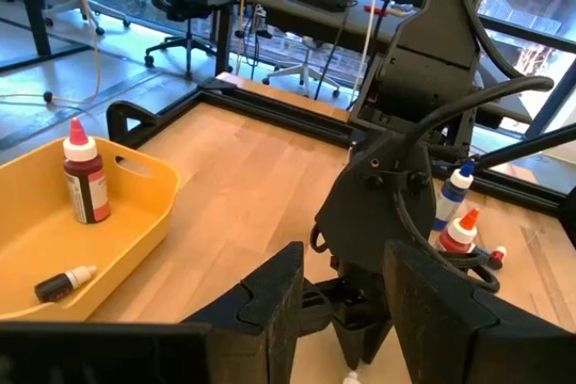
Suppose the left side of the image were blacked out. Would the white cap at pixel <80, 275> be hidden? Yes
If fog creeps into the image from the bottom edge, which of the red-capped bottle at pixel <84, 172> or the white cap at pixel <80, 275> is swallowed first? The white cap
